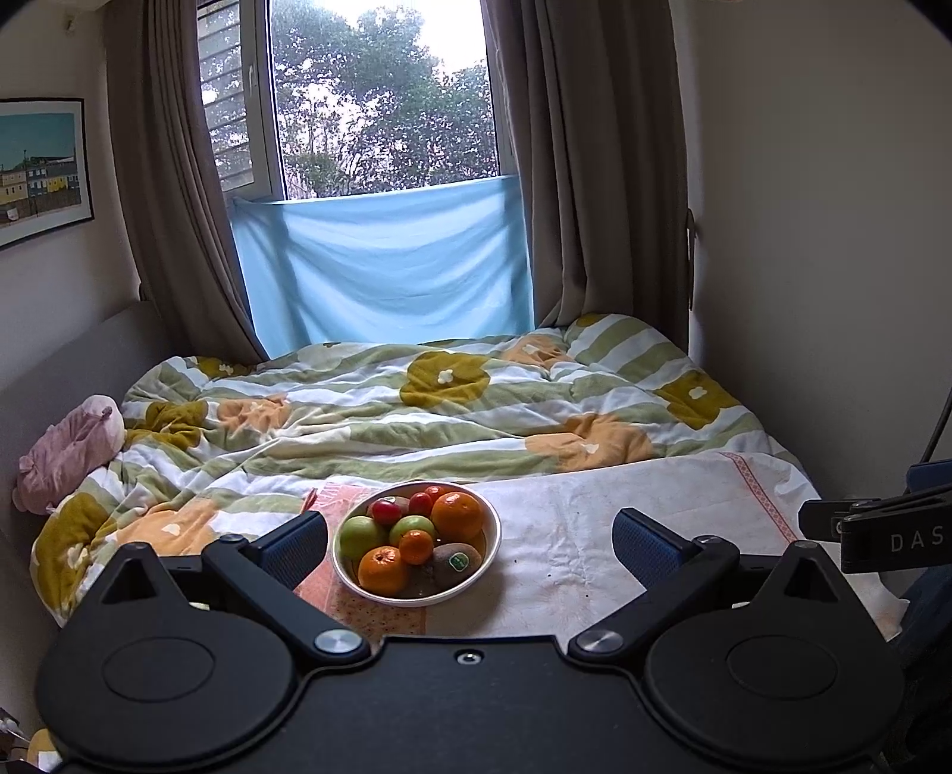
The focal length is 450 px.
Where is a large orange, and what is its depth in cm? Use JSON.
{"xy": [457, 511], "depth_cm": 49.5}
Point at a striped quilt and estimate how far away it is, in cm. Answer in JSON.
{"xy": [226, 447], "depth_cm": 109.4}
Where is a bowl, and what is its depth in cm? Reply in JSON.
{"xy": [345, 568], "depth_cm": 47.1}
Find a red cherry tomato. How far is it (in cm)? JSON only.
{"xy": [421, 503], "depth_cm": 51.6}
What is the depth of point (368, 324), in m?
1.747
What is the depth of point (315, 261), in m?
1.620
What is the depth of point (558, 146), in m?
1.211
